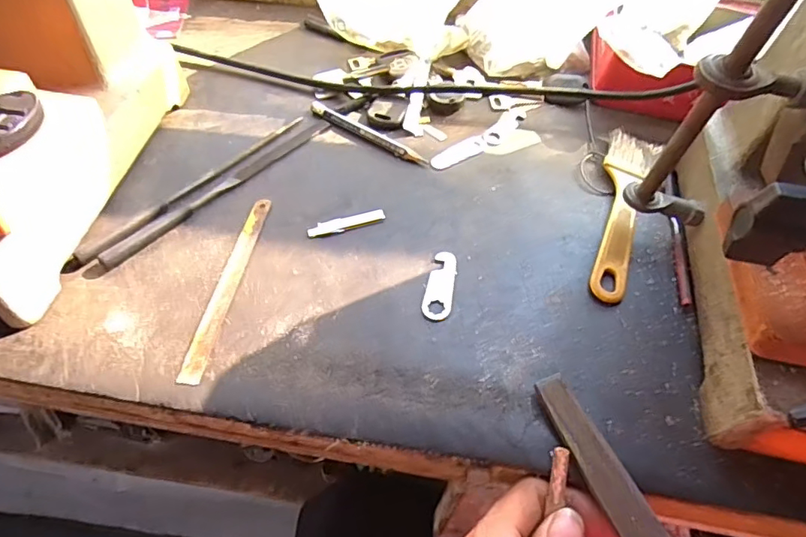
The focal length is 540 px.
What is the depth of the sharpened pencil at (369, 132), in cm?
38.9
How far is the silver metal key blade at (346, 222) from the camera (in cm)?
34.1
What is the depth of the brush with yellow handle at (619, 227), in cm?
35.2
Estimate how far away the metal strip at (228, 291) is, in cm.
31.3
